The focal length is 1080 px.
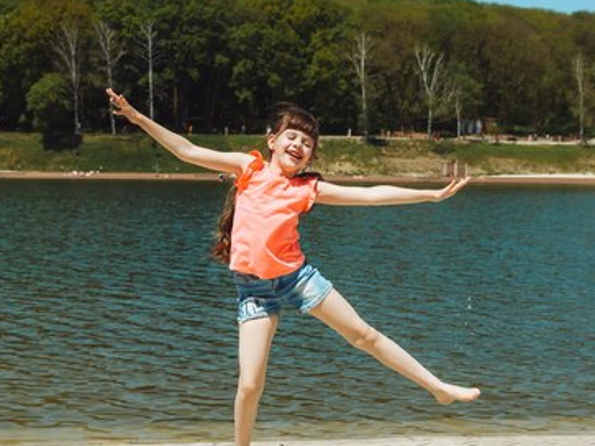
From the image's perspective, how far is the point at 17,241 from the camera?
1625 inches

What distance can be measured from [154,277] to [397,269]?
8.10 m

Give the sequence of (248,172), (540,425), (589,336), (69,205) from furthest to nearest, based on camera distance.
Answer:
(69,205) > (589,336) > (540,425) > (248,172)

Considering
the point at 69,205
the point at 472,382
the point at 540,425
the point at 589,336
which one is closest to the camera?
the point at 540,425

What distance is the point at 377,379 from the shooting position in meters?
16.8

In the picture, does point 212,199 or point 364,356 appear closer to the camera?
point 364,356

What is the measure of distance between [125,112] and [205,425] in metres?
6.10

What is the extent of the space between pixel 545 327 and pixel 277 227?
635 inches

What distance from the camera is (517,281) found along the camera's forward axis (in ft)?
104

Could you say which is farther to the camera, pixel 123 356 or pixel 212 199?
pixel 212 199

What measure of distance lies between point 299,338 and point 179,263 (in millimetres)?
14572

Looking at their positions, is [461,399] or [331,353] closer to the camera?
[461,399]

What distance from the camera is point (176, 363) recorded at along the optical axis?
59.4 feet

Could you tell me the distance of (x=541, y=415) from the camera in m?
14.6

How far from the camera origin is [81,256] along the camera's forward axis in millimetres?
36214

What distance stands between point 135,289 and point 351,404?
13.9 meters

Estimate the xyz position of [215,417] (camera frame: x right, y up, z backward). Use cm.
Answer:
(-108, -256, -1413)

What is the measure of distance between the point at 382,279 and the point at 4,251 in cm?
1394

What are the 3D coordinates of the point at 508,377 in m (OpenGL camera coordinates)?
(3.43, -2.51, -17.45)

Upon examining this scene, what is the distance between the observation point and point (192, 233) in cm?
4671

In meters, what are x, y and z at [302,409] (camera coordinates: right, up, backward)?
(0.07, -2.55, -14.68)

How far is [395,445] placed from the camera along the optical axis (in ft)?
36.7

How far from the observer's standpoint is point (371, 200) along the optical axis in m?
8.10
